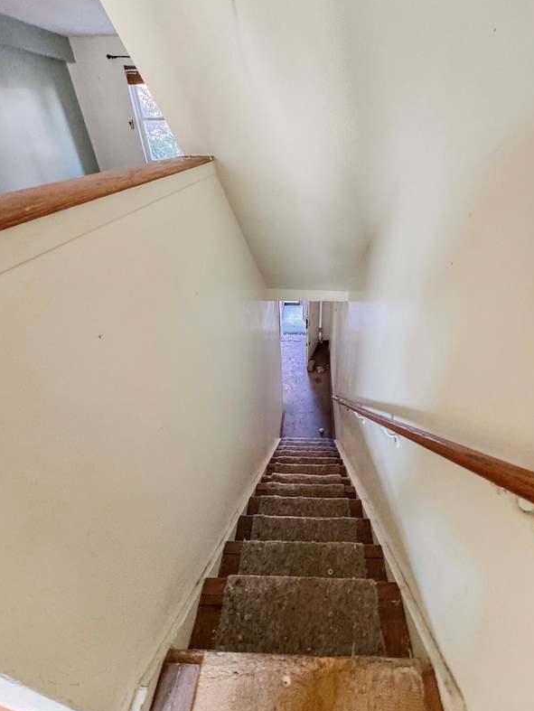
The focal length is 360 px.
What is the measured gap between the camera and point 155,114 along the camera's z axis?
2.44 meters

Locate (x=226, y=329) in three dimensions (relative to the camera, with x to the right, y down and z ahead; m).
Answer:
(-0.21, -0.14, 1.90)

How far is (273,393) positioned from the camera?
417cm

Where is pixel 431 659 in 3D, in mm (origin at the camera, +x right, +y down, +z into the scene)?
(467, 862, 1022)

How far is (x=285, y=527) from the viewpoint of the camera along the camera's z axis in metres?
1.93

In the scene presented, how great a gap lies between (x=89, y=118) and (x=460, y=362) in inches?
108

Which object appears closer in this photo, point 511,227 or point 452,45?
point 511,227

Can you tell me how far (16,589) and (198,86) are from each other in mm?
1487

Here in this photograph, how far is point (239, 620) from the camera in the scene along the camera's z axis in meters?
1.33

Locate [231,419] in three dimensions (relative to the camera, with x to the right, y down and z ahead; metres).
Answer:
(-0.20, 0.36, 2.01)

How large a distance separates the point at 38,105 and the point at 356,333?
8.26 ft

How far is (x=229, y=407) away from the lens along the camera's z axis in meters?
1.95

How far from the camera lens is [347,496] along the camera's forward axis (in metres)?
2.50

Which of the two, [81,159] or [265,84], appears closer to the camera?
[265,84]

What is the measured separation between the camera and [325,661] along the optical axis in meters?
1.08

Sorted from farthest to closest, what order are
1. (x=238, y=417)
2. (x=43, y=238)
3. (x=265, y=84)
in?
(x=238, y=417)
(x=265, y=84)
(x=43, y=238)

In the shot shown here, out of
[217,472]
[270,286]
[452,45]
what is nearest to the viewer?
[452,45]

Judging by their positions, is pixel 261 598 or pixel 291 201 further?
pixel 291 201

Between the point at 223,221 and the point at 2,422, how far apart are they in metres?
1.51

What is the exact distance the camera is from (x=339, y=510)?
2.19m

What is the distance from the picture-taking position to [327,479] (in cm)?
295

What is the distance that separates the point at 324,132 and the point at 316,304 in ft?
15.8

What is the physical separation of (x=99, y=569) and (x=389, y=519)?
4.07 ft
